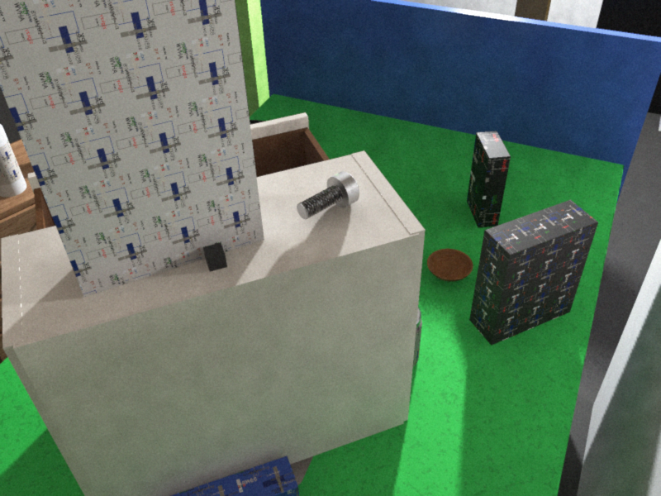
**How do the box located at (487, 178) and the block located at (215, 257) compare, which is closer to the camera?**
block

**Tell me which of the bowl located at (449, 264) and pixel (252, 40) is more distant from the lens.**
pixel (252, 40)

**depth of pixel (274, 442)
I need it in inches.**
34.1

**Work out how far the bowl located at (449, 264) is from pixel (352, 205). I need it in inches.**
19.2

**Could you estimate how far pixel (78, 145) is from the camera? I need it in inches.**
22.0

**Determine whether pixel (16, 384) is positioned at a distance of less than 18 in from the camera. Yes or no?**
No.

